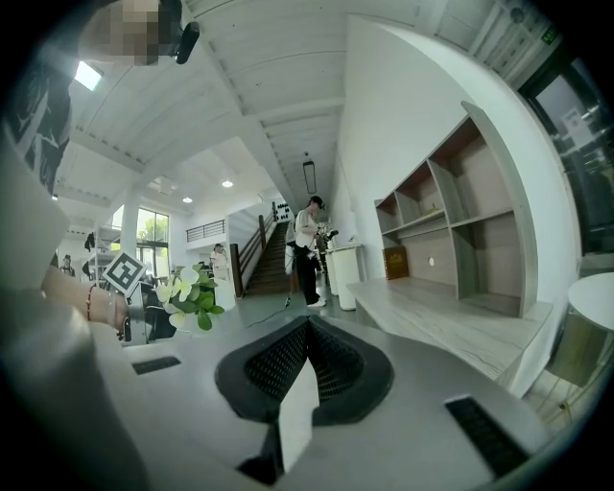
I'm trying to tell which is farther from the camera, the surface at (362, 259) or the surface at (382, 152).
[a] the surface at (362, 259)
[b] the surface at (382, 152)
a
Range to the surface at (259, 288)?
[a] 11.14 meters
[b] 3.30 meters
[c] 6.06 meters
b
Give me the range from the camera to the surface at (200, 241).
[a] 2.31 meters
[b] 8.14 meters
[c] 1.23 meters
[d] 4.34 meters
d
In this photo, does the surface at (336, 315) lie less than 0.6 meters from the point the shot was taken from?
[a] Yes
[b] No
b
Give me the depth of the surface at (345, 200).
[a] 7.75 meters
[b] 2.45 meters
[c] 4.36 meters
b
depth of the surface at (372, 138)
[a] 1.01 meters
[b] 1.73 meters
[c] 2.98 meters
a
